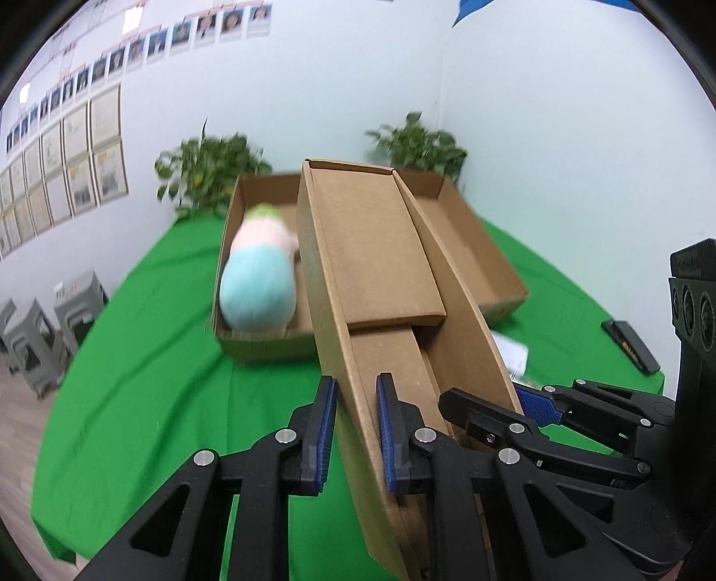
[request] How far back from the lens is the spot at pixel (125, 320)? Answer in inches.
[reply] About 15.2 inches.
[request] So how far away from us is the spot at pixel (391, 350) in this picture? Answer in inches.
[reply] Approximately 5.9 inches.
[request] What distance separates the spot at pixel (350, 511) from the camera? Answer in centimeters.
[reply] I'd say 20.3 centimeters.
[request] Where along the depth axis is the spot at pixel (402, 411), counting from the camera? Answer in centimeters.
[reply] Roughly 9.1 centimeters from the viewpoint.
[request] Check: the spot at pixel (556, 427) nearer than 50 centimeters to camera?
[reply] Yes
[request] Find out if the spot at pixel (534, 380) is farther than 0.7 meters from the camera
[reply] No
